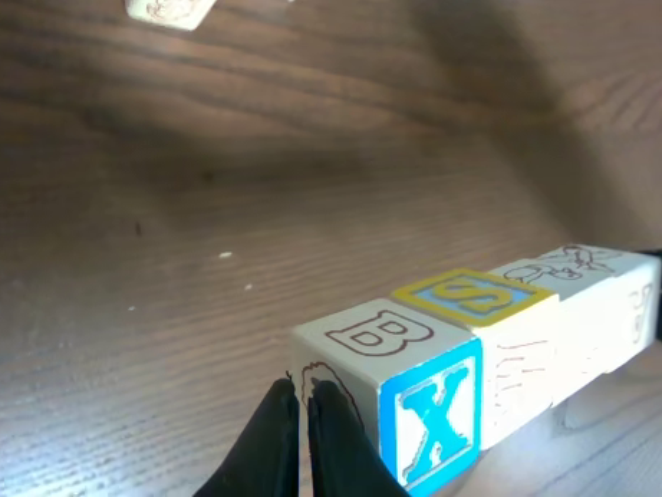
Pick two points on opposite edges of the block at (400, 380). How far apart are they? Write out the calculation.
Physical size ≈ 4.3 cm
Endpoints: (325, 317), (478, 445)
Apparent size = √((478 − 325)² + (445 − 317)²) = 199 px
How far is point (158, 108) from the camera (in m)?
0.193
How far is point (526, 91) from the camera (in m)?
0.350
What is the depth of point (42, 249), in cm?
16.5
